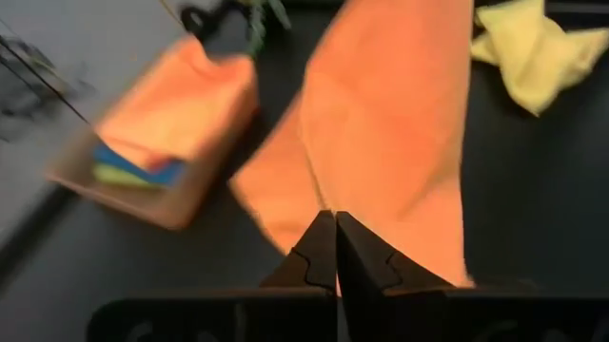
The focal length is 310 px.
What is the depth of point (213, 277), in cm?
34.2
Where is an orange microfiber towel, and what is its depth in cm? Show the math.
Position in the image: (167, 122)
Opposite edges: (130, 161), (227, 58)
Apparent size = √((227 − 130)² + (161 − 58)²) = 141 px
True size ≈ 19.6 cm
Distance = focal length × true size / apparent size = 310 × 19.6 / 141 = 43.1 cm
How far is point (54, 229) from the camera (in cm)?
40.6
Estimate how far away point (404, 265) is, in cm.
6.7
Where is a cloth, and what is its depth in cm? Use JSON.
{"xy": [544, 57], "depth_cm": 41.0}
